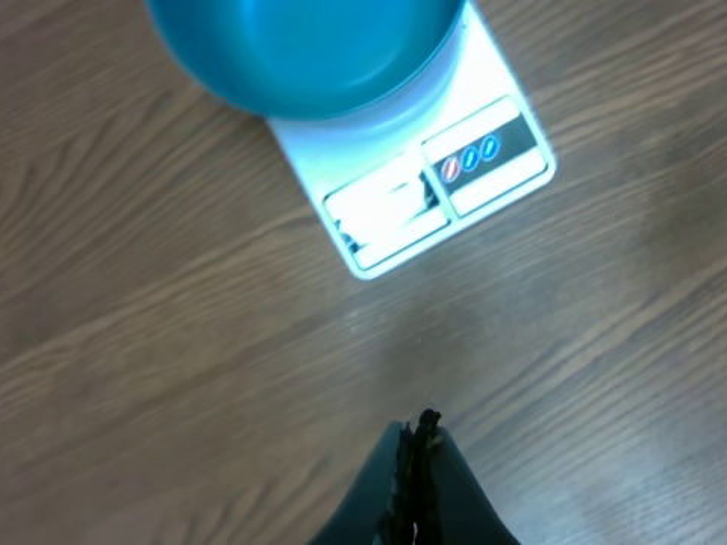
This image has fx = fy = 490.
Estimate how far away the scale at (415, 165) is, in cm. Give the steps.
True span ≈ 15.2 cm
Edges: (313, 202), (518, 87)
Span in pixels = √((518 - 313)² + (202 - 87)²) = 235 px
Depth = focal length · true span / span in pixels = 490 · 15.2 / 235 = 31.7 cm
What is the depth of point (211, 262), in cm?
34.6
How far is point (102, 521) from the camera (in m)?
0.35
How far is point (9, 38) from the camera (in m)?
0.35
